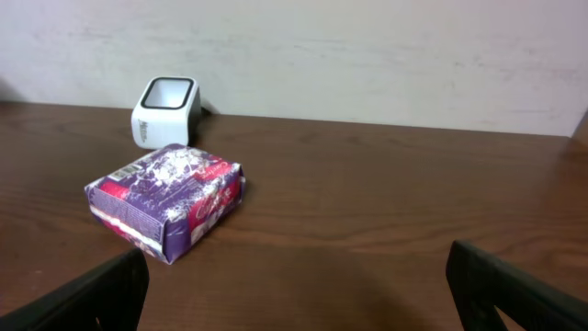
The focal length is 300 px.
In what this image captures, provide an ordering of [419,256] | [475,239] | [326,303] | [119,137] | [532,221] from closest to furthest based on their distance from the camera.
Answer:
1. [326,303]
2. [419,256]
3. [475,239]
4. [532,221]
5. [119,137]

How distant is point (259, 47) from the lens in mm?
544

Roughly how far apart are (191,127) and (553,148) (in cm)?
65.5

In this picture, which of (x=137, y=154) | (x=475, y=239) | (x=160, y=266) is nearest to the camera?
(x=160, y=266)

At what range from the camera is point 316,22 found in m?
0.518

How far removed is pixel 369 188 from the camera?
0.412m

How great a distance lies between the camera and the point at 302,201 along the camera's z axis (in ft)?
1.252

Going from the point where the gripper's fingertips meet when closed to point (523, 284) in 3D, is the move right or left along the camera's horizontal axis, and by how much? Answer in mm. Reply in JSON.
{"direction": "right", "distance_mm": 53}

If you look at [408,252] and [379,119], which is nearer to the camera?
[408,252]

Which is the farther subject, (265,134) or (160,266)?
(265,134)

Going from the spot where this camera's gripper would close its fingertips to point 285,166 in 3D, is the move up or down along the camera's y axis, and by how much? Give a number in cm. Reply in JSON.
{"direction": "up", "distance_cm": 3.1}

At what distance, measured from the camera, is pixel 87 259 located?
0.290 m

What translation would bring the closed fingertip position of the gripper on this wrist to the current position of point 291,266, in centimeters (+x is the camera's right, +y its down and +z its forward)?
(0.1, 6.6, 20.0)

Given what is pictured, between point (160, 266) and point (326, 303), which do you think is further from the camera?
point (160, 266)

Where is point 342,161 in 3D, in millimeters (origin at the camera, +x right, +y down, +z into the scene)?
(81, -5, 473)

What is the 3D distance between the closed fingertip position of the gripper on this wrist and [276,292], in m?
0.193

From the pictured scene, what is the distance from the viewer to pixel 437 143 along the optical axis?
544 millimetres

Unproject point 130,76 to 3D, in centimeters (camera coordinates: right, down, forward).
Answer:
(-31.7, -17.3, 58.5)

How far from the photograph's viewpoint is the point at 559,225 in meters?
0.364

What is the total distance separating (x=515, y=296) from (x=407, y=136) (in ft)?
1.728

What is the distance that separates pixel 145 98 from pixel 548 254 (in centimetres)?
57.5

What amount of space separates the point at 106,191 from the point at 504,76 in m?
0.659

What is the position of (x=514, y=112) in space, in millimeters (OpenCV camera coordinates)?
(439, -101, 580)

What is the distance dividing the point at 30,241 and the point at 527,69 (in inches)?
30.70

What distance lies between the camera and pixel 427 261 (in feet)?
1.008

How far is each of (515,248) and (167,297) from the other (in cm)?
36.4

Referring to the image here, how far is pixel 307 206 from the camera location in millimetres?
375
